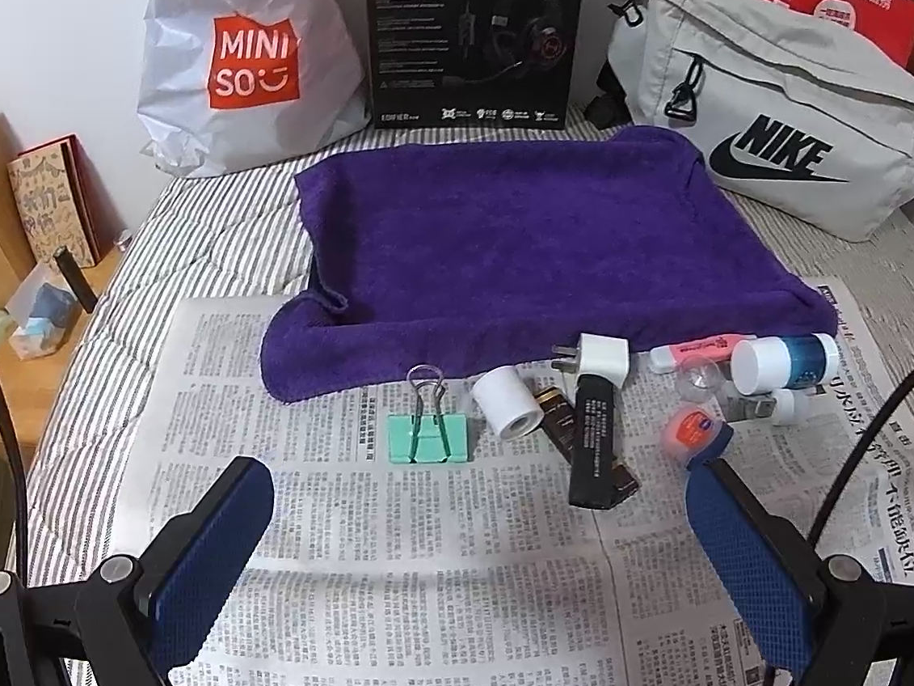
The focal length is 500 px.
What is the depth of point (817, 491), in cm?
23.2
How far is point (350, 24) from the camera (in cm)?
43.7
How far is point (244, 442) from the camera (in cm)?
25.9
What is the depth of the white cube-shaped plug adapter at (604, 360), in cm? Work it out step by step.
Actual span ≈ 3.2 cm
Opposite edges: (576, 356), (629, 364)
Span in the image = √((629 - 576)² + (364 - 356)²) = 54 px
Depth = focal length × actual span / span in the image = 500 × 3.2 / 54 = 29.6 cm
